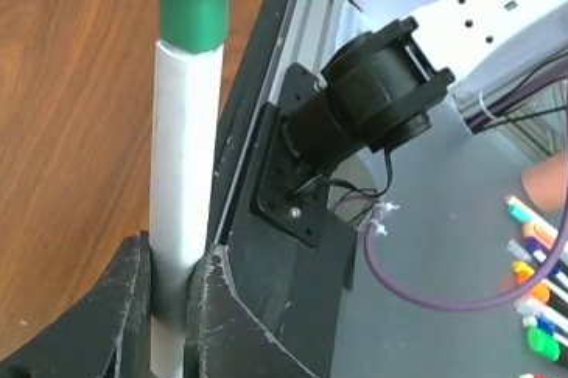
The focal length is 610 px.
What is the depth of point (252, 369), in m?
0.079
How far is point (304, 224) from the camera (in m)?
0.503
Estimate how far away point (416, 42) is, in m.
0.442
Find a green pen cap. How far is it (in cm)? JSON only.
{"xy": [542, 343], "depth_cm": 61.9}
